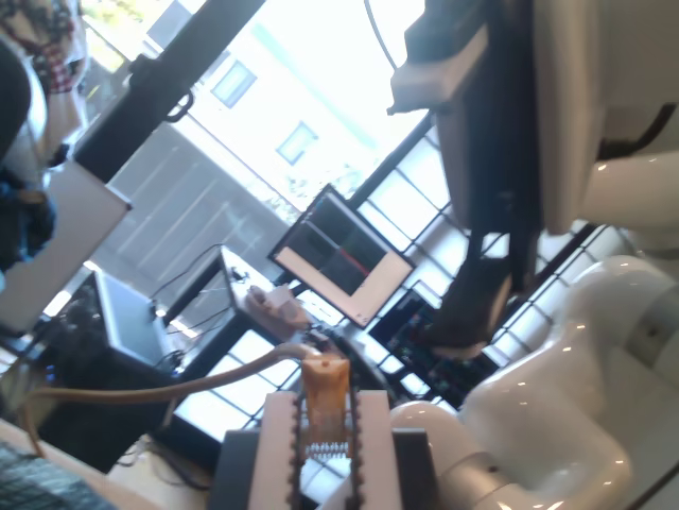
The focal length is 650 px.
**Tell me how far into the scene the point at 140,275 sits, measured from the camera.**
roughly 2.61 m

**I want to know how far the point at 9,310 is from the camera.**
roughly 2.07 m

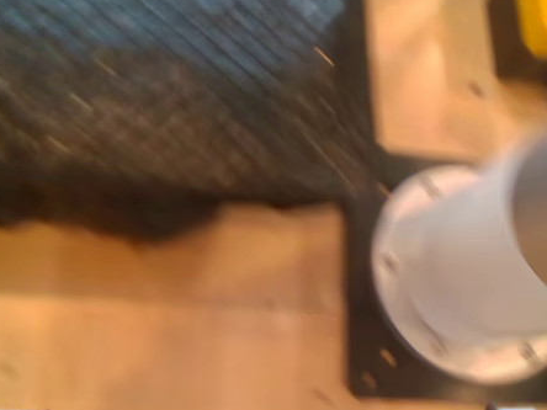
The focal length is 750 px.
**Tell me how far into the scene the wooden table at 134,334 sits, measured from the camera.**
roughly 0.37 m

**I want to know how far the point at 191,161 is from the camera.**
roughly 0.31 m

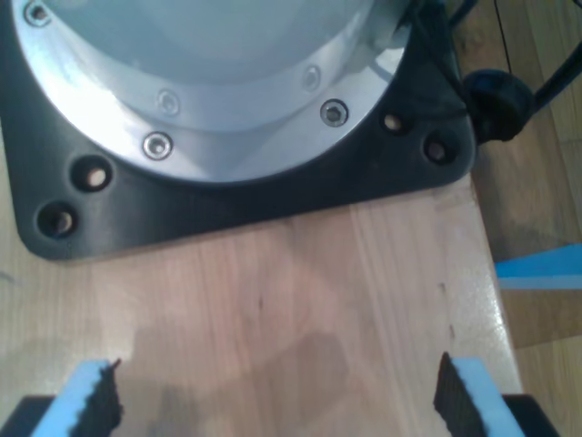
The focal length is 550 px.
**Tell me how far into the scene the table at 300,291 sits, measured from the camera.**
roughly 0.18 m

**I want to know how far the point at 105,55 is from the camera.**
roughly 0.10 m

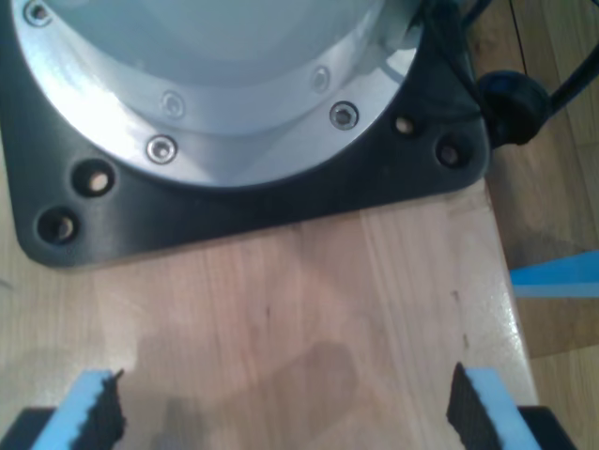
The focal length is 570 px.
**Tell me how far into the scene the pale wooden table at 309,300 sits, measured from the camera.**
roughly 0.18 m

**I want to know how far the point at 184,204 is from the camera.**
roughly 0.16 m

